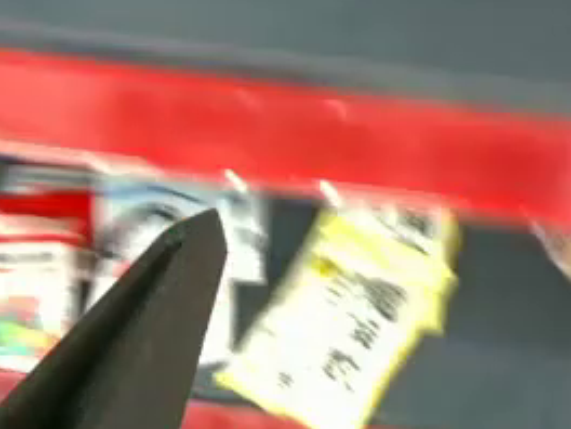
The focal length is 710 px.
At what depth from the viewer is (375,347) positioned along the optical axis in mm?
600

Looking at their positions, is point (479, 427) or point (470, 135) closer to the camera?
point (470, 135)

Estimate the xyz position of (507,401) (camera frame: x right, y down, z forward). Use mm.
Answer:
(188, 161, 578)

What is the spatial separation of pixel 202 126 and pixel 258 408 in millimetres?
394

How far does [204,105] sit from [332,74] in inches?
1.89

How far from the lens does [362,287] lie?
636 millimetres

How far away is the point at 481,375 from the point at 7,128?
0.44m

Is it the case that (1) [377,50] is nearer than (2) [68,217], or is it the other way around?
(1) [377,50]

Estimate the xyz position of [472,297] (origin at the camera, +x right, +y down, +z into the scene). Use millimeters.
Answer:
(171, 77, 635)

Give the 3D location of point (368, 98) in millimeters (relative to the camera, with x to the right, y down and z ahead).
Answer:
(29, -39, 246)

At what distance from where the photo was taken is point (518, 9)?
256 millimetres

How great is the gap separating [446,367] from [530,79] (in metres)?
0.42

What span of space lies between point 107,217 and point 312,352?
0.23 metres

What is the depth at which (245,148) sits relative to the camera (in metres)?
0.27

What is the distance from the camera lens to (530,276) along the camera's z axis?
2.088ft

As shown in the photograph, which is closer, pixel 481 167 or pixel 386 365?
pixel 481 167

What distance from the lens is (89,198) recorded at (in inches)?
28.34

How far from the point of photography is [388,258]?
650 mm

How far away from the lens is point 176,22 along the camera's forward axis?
0.905ft

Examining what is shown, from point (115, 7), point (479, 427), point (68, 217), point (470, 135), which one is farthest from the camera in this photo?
point (68, 217)

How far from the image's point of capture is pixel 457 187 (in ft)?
0.83

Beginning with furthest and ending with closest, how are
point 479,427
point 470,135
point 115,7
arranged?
point 479,427, point 115,7, point 470,135

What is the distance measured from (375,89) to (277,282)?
1.441 feet
